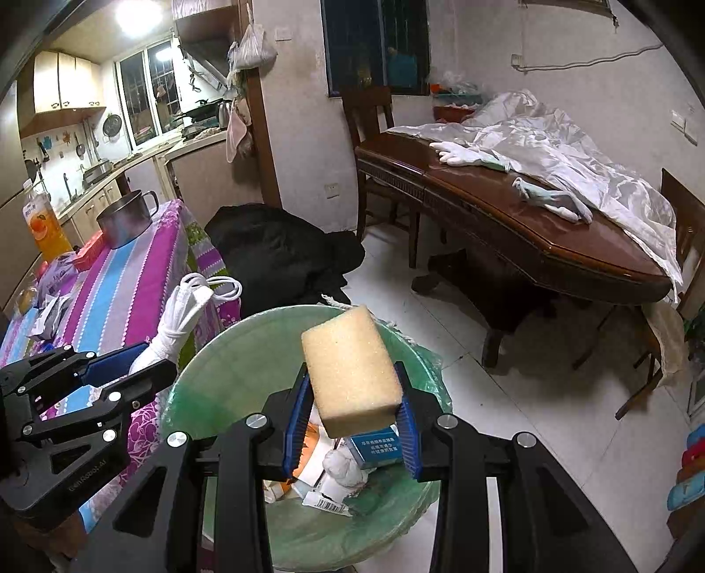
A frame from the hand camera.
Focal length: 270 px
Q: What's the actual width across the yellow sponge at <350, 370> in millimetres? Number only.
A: 32
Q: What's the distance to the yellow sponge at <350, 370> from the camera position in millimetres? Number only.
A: 99
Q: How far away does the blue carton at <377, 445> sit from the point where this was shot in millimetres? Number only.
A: 239
